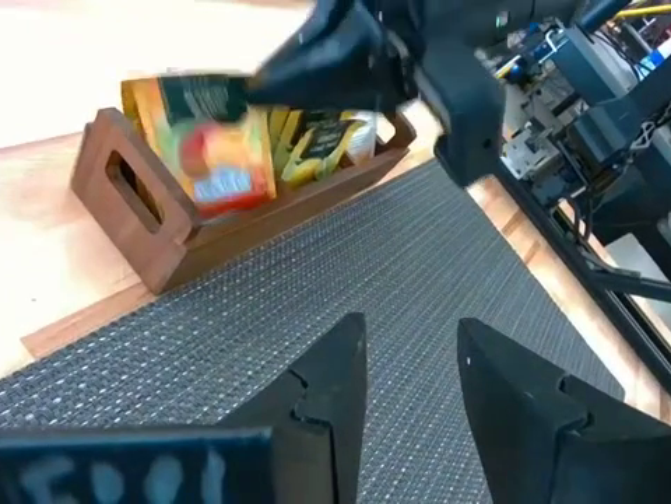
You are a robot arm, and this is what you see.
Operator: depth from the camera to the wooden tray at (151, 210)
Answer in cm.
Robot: 23.7 cm or so.
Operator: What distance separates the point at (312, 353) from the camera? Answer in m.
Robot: 0.083 m from the camera.
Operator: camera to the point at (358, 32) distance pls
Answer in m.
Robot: The point at (358, 32) sits about 0.217 m away.
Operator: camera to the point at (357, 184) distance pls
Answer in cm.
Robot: 36.3 cm from the camera.
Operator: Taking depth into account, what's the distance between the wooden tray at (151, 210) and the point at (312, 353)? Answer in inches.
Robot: Estimated: 7.1 in.
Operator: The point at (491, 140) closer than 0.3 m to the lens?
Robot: yes
